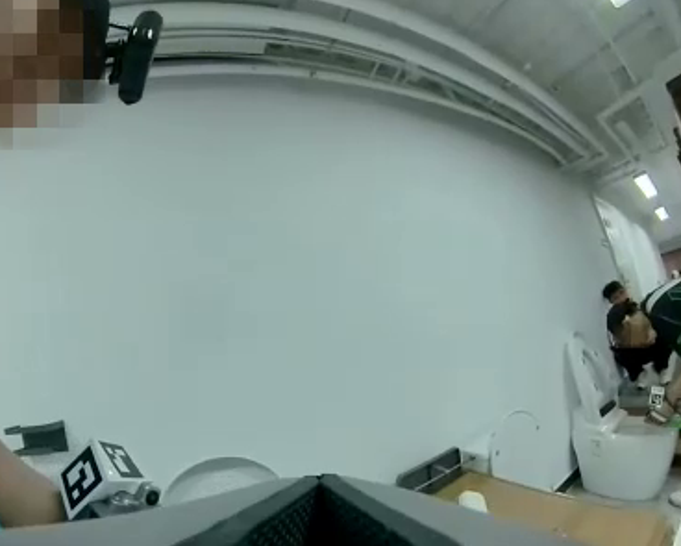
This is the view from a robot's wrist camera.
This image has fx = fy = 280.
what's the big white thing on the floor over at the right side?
It's a toilet.
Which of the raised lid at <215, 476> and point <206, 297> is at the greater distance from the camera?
point <206, 297>
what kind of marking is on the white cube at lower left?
black and white square fiducial-style markers
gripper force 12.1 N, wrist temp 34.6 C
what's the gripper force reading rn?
12.1 N
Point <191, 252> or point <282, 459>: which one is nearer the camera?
point <282, 459>
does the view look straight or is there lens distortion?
strong wide-angle distortion, straight lines look curved
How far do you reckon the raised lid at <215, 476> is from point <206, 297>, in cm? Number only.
54.0
